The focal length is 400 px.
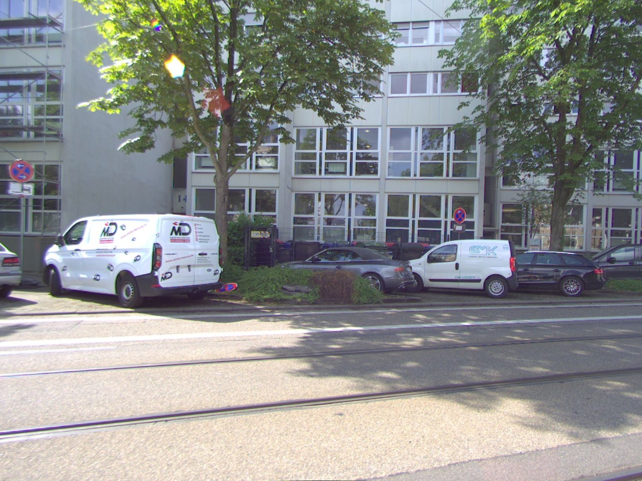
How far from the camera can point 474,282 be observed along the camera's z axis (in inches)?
467

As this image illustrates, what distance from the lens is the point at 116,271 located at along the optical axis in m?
8.46

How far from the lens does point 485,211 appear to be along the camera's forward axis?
2631 cm

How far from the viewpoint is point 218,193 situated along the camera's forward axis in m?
11.6

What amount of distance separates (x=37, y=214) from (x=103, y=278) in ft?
29.3

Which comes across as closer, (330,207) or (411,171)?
(411,171)

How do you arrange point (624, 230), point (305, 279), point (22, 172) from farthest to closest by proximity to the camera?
point (624, 230) → point (22, 172) → point (305, 279)

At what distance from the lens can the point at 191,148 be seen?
43.4 feet

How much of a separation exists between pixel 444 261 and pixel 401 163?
626 inches

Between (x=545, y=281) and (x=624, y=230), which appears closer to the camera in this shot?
(x=545, y=281)

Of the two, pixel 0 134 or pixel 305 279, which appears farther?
pixel 0 134

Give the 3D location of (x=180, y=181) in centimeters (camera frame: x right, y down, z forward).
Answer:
(-973, -392, 2749)

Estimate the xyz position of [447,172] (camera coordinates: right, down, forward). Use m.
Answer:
(7.19, -3.70, 22.28)

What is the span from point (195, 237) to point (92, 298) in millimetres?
2728

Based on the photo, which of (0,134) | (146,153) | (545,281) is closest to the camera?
(545,281)

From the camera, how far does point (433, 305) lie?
9541mm

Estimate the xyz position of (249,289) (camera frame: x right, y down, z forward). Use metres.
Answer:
(-1.76, 1.15, 9.69)

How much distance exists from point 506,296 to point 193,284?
846 centimetres

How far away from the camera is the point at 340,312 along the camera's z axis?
8.19 m

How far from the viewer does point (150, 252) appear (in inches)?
306

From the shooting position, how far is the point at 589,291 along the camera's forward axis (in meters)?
13.2

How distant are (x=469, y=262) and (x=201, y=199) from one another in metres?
17.5

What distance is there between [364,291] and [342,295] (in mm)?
643
